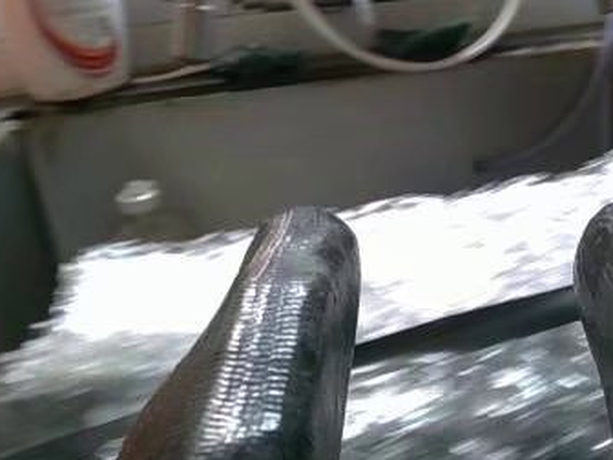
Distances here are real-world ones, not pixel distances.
What is the distance between the spot at <509, 395> and the spot at <407, 457>, measured point to point? Answer: 1.0 inches
Tell me the distance from the camera to the spot at <289, 356>. Answer: 2.7 inches
distance from the spot at <26, 402> to the spot at <289, 356>? Answer: 5.2 inches
Pick the farther one: the spot at <509, 395> or the spot at <234, 11>. Answer: The spot at <234, 11>
For the log: distance between the spot at <234, 11> and the spot at <340, 386>? Answer: 23.1 inches
